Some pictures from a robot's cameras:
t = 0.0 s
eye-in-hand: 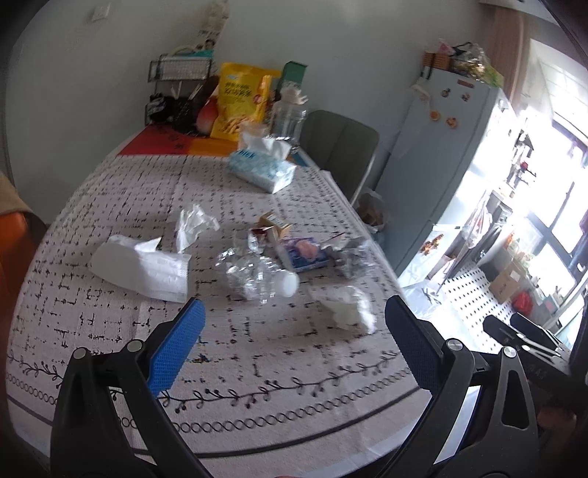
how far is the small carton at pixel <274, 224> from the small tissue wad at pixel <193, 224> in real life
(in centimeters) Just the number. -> 13.3
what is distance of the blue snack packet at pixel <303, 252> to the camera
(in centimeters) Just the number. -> 35.2
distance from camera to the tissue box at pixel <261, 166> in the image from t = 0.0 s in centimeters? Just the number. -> 49.9
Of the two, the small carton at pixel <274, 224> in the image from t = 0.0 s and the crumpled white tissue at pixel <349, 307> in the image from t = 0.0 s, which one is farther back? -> small carton
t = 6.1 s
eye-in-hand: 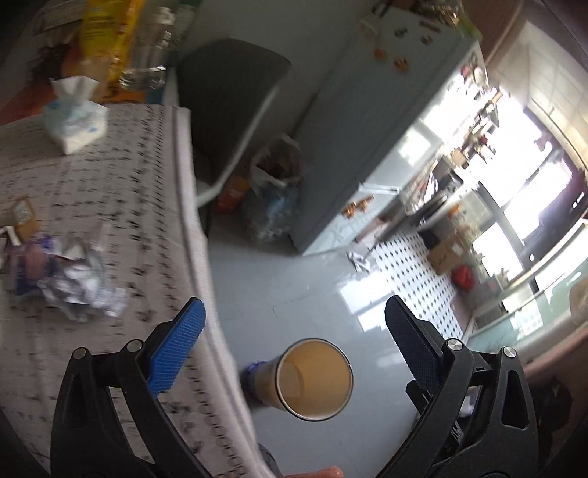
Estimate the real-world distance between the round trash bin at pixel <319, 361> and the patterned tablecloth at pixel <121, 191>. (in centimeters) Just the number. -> 68.6
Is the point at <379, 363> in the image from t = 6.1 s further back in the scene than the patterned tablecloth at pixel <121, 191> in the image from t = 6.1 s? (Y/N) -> Y
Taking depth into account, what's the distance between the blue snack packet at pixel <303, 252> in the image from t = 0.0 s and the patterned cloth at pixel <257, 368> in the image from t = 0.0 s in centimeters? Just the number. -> 18.9
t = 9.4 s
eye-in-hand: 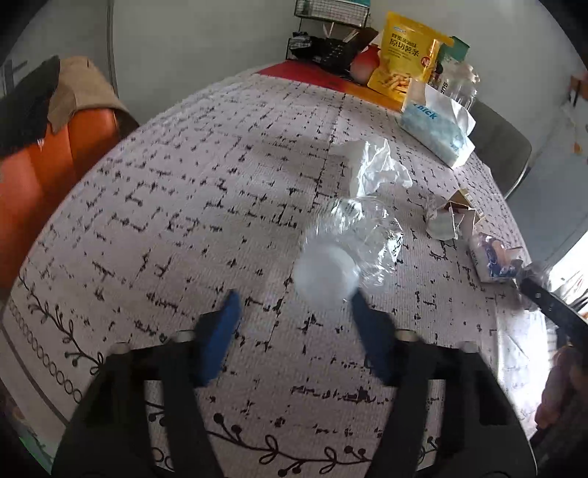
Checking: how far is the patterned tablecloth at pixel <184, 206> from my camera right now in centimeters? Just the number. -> 17.2
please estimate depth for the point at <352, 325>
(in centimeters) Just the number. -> 13.7
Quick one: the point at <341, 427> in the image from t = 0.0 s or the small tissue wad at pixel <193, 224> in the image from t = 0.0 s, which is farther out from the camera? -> small tissue wad at pixel <193, 224> in the image from t = 0.0 s
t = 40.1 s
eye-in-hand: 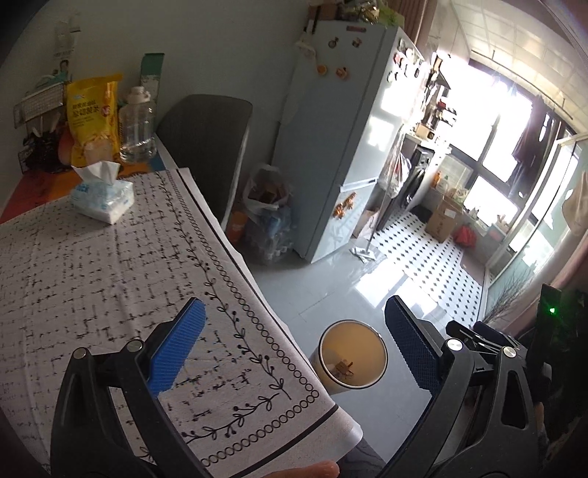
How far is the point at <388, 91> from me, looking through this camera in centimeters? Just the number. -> 83.7
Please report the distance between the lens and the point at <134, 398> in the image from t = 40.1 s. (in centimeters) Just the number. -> 4.1
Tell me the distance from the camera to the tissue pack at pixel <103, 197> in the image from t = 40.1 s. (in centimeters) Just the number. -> 31.7
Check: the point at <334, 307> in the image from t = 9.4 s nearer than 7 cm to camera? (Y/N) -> N
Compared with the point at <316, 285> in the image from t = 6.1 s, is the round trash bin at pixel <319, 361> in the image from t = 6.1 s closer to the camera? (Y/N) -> Y
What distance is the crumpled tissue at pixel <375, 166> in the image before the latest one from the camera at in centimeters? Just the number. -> 20.7
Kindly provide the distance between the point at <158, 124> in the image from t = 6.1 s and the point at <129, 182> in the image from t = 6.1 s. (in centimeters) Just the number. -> 17.4
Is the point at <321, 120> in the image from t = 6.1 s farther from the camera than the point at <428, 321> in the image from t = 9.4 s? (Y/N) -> Y
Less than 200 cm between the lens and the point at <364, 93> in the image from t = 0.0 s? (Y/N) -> Y
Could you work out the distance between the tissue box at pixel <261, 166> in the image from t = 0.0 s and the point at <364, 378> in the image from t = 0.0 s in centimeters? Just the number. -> 45.9
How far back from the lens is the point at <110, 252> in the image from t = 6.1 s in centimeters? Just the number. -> 18.1
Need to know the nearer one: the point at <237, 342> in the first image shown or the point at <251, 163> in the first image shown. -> point at <237, 342> in the first image shown
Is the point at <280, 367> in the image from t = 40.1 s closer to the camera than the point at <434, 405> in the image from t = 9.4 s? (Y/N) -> N
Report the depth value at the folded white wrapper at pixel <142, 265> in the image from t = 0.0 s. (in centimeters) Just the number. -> 22.6
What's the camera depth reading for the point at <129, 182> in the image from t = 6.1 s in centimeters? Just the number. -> 23.9
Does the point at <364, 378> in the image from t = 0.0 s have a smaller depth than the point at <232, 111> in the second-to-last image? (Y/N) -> Y
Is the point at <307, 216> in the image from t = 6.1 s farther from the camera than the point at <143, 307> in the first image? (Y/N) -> Y
